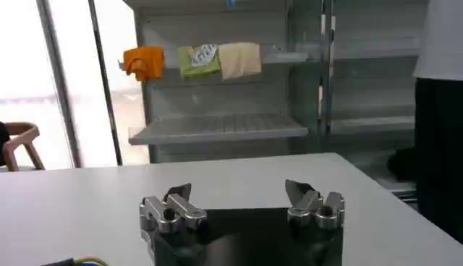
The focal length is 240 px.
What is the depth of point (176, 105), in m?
1.538
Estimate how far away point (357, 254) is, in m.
0.312
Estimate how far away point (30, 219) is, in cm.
43.3
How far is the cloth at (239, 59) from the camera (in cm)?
114.9
